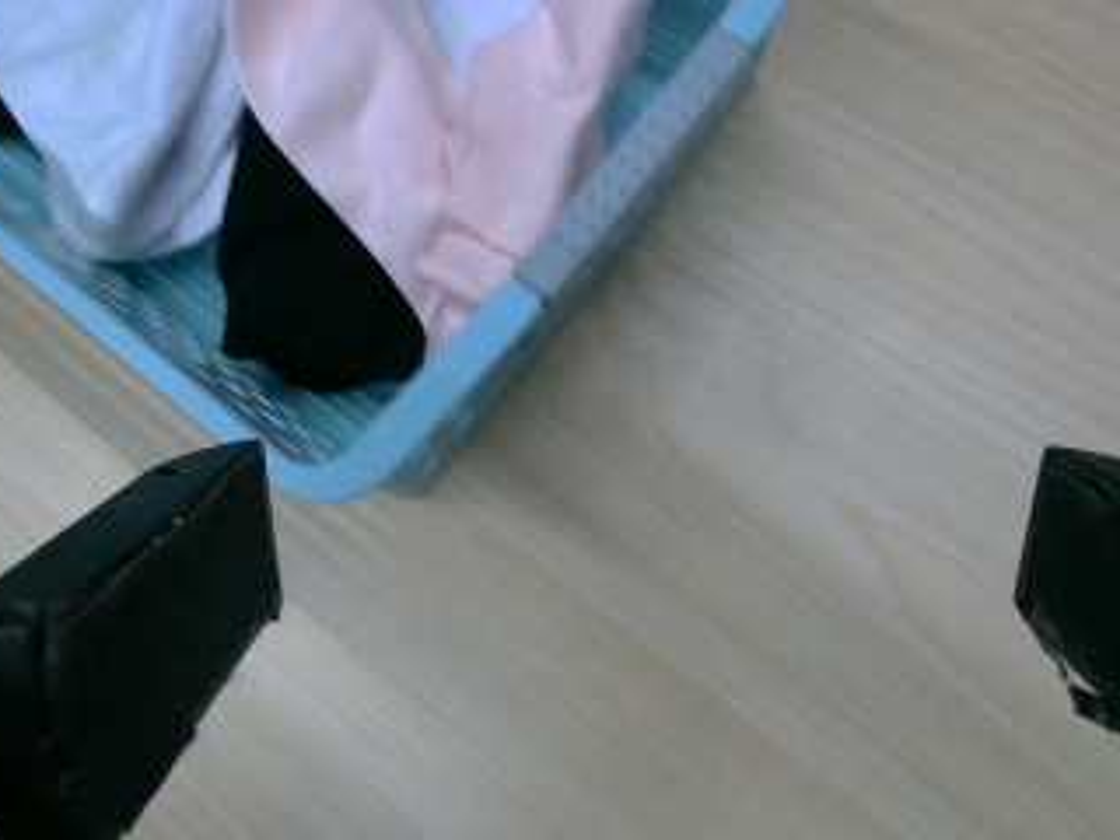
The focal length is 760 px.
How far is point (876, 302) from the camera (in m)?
0.248
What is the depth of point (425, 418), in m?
0.160
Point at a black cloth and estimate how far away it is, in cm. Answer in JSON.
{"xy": [299, 264], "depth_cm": 23.0}
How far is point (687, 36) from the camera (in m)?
0.267
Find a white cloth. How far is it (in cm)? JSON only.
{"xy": [113, 106], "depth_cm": 24.2}
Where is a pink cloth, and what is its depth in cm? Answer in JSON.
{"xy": [414, 141], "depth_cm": 23.5}
